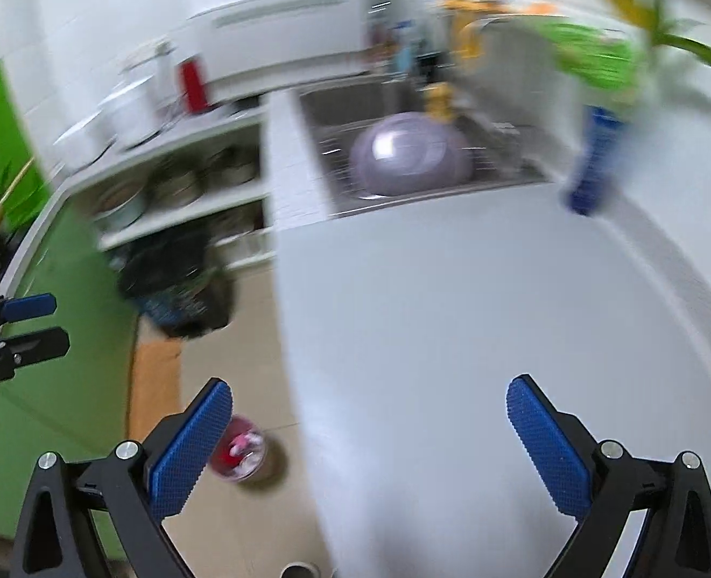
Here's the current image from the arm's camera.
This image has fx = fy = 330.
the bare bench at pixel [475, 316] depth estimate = 340 mm
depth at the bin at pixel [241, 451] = 981 mm
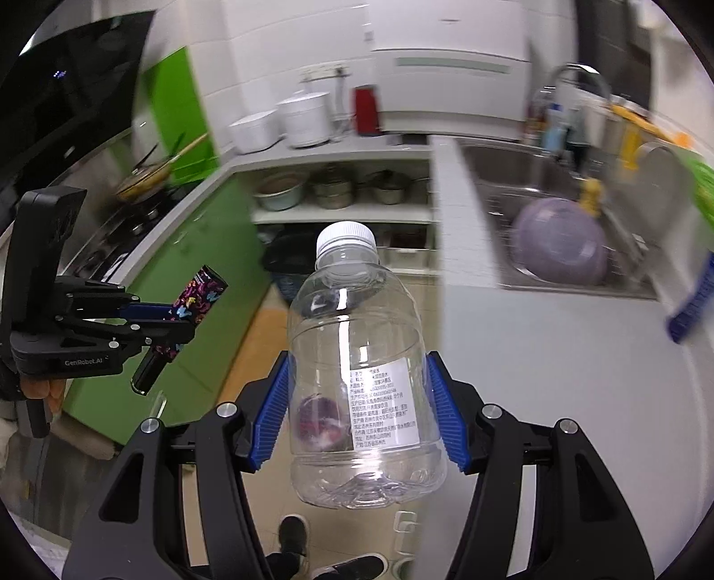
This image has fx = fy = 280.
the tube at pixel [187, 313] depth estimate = 181 mm
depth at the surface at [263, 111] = 1215 mm
